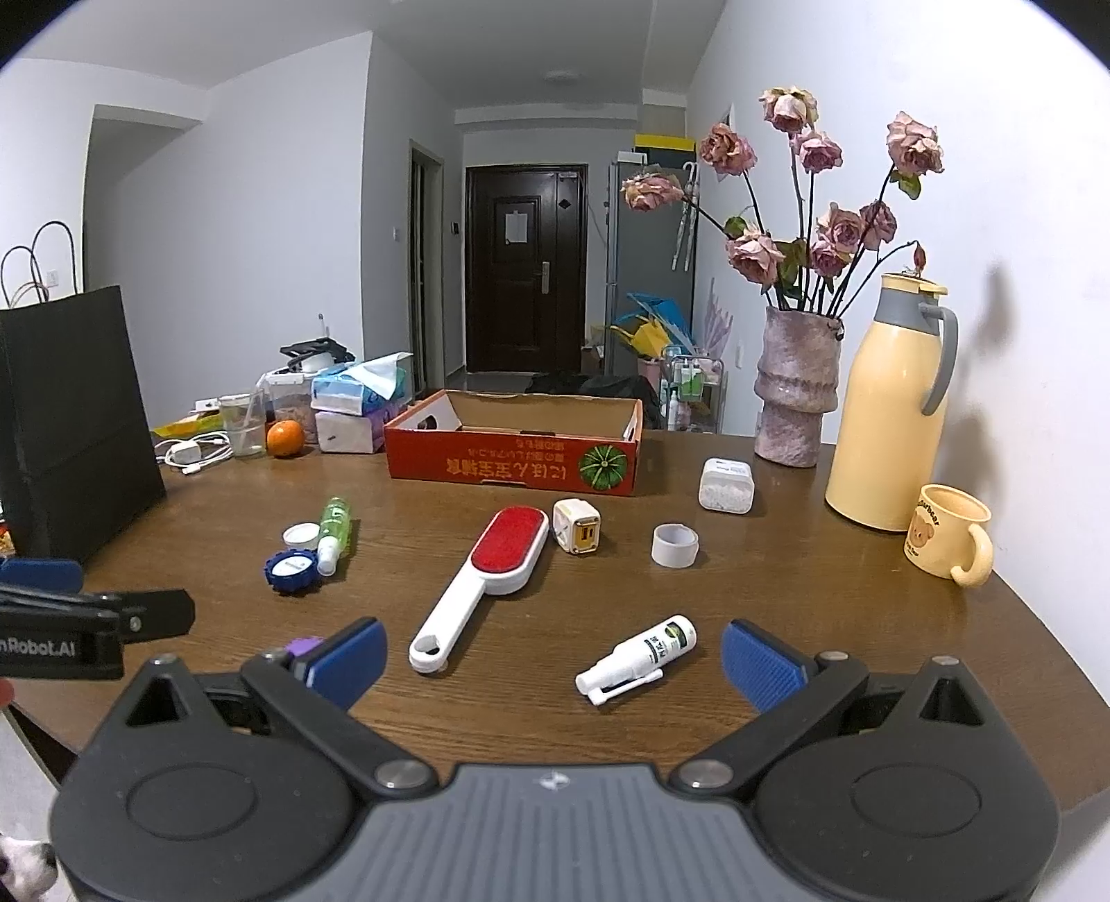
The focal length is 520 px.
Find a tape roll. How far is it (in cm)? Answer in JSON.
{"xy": [675, 545], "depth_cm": 46.8}
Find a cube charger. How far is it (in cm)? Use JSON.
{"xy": [578, 526], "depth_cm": 48.2}
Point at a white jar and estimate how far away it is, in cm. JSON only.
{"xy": [727, 484], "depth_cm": 57.8}
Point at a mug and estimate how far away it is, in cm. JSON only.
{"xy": [948, 531], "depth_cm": 42.6}
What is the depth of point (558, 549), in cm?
50.3
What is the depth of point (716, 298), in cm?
233.5
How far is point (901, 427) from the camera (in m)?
0.494
